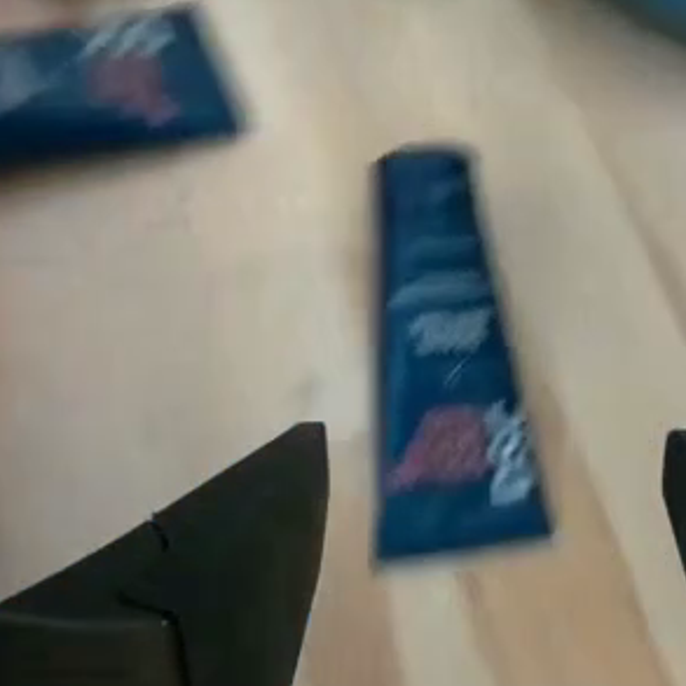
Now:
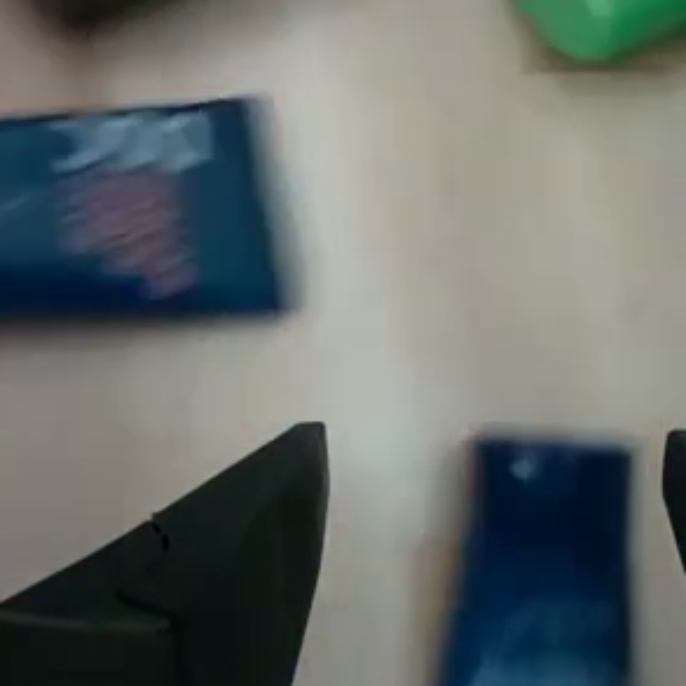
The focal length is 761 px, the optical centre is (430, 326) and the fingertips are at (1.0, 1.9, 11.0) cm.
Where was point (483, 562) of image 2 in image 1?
[391, 245]
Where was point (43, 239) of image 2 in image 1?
[77, 99]
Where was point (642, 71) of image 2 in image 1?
out of view
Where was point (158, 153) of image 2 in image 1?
[137, 43]
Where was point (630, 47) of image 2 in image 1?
out of view
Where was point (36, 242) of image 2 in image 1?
[73, 100]
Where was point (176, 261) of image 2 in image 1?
[164, 103]
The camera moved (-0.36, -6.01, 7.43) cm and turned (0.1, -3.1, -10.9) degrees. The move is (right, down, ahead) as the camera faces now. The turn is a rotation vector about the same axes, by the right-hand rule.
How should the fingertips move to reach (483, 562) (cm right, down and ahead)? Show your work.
Match in image 1: (391, 245)
Lens distortion: small
Corrected for the turn = (391, 245) rotated by (-0.1, 3.1, 10.9) degrees = (448, 244)
Parallax in y = 244 - 562 = -318 px
Pixels from centre = 244 - 326 = -82 px
Depth = (focal length * move down - pixels from centre * move ahead) / parallax = (761 * (-6.01) - (-82) * 7.43) / (-318) = (-4573.61 - (-609.26)) / (-318) = -3964.35 / (-318) = 12.5 cm
Right of the camera = (x - centre x) * depth / focal length = (483 - 430) * 12.5 / 761 = 0.9 cm
Down from the camera = (y - centre y) * depth / focal length = (562 - 326) * 12.5 / 761 = 3.9 cm
From the fingertips = (right, down, depth) - fingertips = (0.9, 3.9, 12.5) - (1.0, 1.9, 11.0) = (-0.1, 2.0, 1.5) cm
Is that point where the fingertips would close? no
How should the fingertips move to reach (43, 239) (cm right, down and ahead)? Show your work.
Match in image 1: (77, 99)
Lens distortion: small
Corrected for the turn = (77, 99) rotated by (-0.1, 3.1, 10.9) degrees = (173, 48)
Parallax in y = 48 - 239 = -191 px
Pixels from centre = 48 - 326 = -278 px
Depth = (focal length * move down - pixels from centre * move ahead) / parallax = (761 * (-6.01) - (-278) * 7.43) / (-191) = (-4573.61 - (-2065.54)) / (-191) = -2508.07 / (-191) = 13.1 cm
Right of the camera = (x - centre x) * depth / focal length = (43 - 430) * 13.1 / 761 = -6.7 cm
Down from the camera = (y - centre y) * depth / focal length = (239 - 326) * 13.1 / 761 = -1.5 cm
From the fingertips = (right, down, depth) - fingertips = (-6.7, -1.5, 13.1) - (1.0, 1.9, 11.0) = (-7.7, -3.4, 2.1) cm
Is that point where the fingertips would close? no
